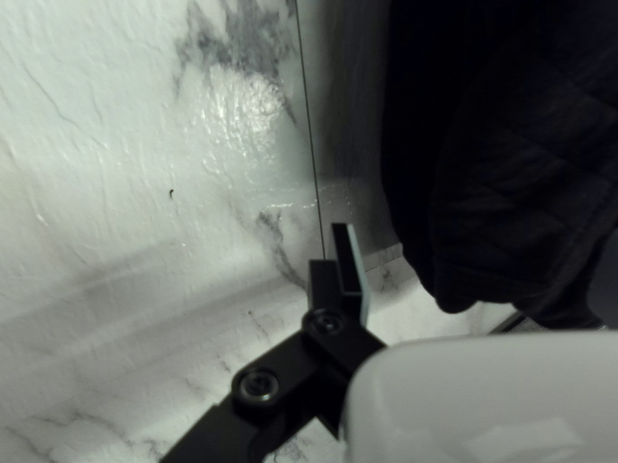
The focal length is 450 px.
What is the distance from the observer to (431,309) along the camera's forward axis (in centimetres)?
33.5

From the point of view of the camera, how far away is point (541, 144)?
0.516 ft

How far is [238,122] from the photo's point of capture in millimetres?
190

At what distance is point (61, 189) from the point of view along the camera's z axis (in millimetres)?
171

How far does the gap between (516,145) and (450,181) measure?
24mm

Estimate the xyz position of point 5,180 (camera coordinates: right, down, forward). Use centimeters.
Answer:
(-11.1, -1.9, 16.0)

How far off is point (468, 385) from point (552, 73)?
11.6 cm

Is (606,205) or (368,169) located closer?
(606,205)

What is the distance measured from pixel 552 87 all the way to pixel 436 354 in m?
0.111

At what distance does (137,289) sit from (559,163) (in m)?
0.183

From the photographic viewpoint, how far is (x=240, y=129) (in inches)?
7.53

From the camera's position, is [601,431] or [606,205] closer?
[601,431]

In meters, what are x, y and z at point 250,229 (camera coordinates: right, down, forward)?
(-0.029, -0.001, 0.222)

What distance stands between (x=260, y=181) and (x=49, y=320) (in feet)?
0.377

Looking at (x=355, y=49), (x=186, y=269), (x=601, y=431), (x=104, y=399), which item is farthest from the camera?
(x=104, y=399)

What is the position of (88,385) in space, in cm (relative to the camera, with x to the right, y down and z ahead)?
(-11.4, 8.0, 22.8)

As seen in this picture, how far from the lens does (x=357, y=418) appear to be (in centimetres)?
7.1

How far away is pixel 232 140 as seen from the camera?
19.3 cm

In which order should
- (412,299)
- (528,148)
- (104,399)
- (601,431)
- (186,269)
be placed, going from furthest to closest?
(412,299), (104,399), (186,269), (528,148), (601,431)

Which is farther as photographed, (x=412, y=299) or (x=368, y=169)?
(x=412, y=299)

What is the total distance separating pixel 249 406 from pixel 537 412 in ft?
0.170

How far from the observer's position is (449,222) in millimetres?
173

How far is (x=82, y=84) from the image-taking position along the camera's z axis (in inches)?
6.11
